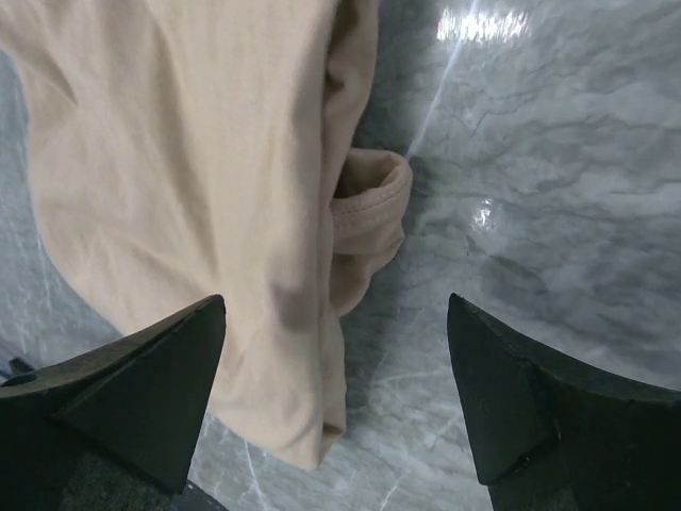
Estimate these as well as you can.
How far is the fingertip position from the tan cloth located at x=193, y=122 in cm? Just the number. 10.2
